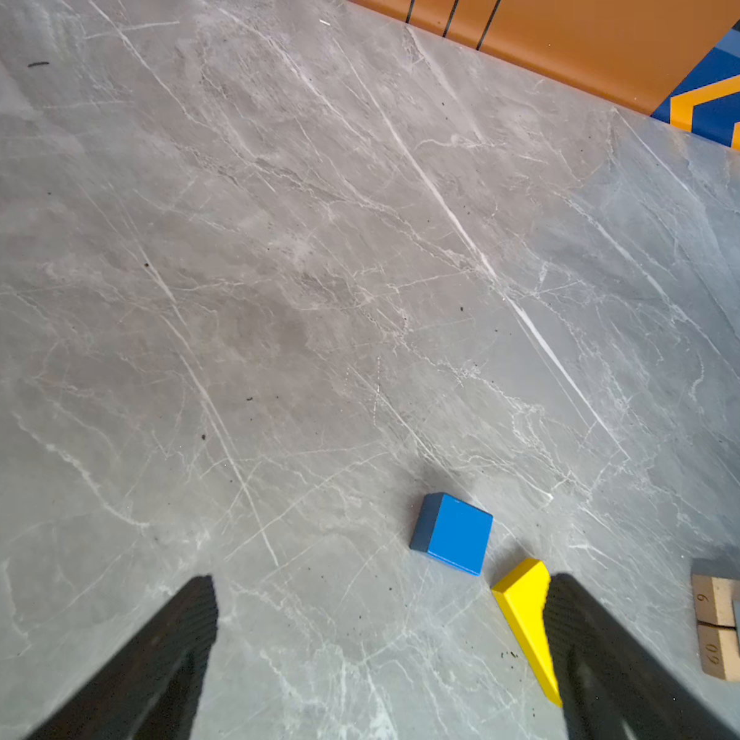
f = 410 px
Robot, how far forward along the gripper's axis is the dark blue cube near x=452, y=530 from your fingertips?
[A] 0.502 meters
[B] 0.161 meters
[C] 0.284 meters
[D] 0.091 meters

[D] 0.091 meters

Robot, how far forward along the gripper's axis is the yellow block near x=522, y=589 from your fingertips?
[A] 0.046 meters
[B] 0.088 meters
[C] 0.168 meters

[B] 0.088 meters

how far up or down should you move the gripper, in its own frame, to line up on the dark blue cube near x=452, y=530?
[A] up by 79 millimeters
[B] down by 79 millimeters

[B] down by 79 millimeters

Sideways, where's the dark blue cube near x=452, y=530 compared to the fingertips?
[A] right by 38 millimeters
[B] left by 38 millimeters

[A] right by 38 millimeters

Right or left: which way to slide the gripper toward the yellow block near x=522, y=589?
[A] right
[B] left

[A] right

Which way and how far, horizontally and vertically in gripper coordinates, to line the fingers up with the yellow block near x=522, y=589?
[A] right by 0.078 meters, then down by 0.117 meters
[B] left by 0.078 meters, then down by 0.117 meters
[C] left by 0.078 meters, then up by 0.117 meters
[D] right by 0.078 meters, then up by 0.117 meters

[A] right by 0.078 meters, then down by 0.117 meters

